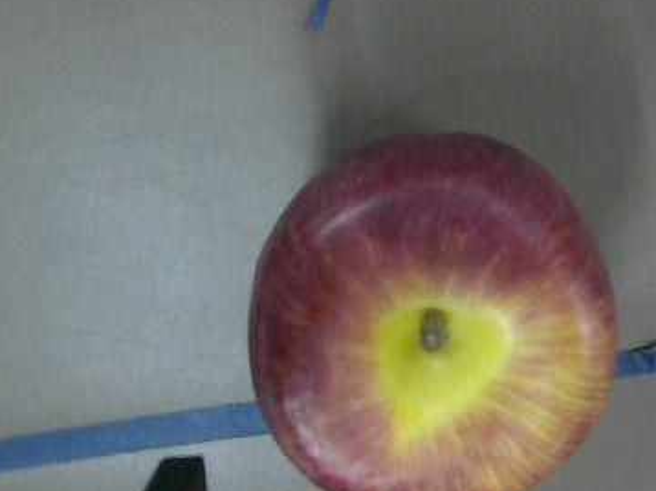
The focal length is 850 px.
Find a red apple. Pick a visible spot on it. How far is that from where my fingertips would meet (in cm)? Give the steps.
Where the fingertips would meet: pixel (462, 475), depth: about 16.0 cm
Red apple: pixel (433, 332), depth: about 15.4 cm
Forward = object depth - fingertip depth = 15.4 - 16.0 = -0.6 cm
Right of the fingertips: about -0.6 cm
Down from the fingertips: about -2.8 cm
Straight-line distance = sqrt(forward^2 + right^2 + down^2) = sqrt((-0.6)^2 + (-0.6)^2 + (-2.8)^2) = 2.9 cm
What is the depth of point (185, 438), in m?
0.225
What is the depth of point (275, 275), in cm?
15.6
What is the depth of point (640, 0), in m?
0.200
